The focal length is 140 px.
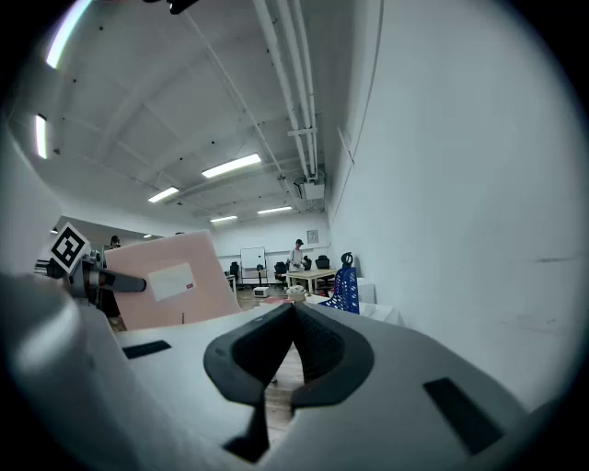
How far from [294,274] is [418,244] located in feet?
10.337

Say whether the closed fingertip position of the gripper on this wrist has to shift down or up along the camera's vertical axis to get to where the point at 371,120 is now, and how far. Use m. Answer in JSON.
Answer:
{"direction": "up", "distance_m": 0.884}

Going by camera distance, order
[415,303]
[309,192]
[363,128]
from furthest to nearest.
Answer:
1. [309,192]
2. [363,128]
3. [415,303]

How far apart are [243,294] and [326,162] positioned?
4.991 meters

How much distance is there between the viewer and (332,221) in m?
4.241

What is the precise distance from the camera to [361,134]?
101.6cm

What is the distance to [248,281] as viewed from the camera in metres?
6.036

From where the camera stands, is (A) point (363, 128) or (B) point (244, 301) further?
(B) point (244, 301)

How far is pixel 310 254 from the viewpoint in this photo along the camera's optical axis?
5963 millimetres

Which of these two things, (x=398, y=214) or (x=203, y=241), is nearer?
(x=203, y=241)

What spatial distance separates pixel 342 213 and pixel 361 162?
4.684 ft

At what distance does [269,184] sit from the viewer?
14.442 feet

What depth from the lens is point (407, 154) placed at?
1.757ft

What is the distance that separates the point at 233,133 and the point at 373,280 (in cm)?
355.5

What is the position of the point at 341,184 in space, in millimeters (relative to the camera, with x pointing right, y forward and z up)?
(818, 2195, 830)

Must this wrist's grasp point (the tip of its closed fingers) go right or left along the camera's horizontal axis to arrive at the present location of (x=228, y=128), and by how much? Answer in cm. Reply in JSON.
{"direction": "left", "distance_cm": 130.9}

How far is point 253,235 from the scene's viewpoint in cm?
625.1

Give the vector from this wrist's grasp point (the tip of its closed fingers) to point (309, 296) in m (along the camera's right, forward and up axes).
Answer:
(0.160, 1.117, -0.534)

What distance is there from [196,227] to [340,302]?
274.17 inches

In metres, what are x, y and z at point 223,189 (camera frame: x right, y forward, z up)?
(-2.427, 4.410, 1.519)

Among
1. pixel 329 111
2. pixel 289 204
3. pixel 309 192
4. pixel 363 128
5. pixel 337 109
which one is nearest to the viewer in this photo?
pixel 363 128

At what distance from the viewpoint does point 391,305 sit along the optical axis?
2.862ft

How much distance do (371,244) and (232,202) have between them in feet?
18.119

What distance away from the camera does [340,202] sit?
2697 millimetres

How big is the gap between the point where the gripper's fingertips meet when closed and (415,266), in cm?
84.5

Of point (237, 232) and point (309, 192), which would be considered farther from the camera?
point (237, 232)
